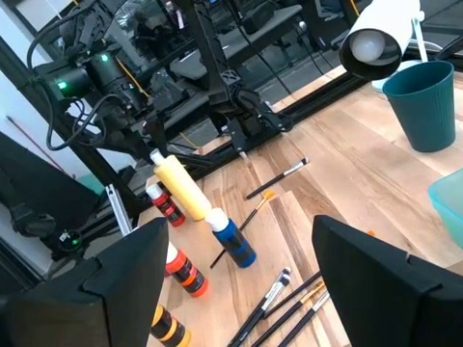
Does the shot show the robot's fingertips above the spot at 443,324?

Yes

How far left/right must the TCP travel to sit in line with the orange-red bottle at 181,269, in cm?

6.0cm to the left

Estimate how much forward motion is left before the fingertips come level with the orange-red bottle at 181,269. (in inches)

10.7in

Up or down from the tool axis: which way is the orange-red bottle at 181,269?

Down

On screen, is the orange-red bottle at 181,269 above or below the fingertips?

Below

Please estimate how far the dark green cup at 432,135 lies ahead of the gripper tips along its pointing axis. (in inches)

12.6in

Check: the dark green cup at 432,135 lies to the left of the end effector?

No

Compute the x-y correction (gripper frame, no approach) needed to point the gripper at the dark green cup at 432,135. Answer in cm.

28.6cm to the right, 4.5cm down

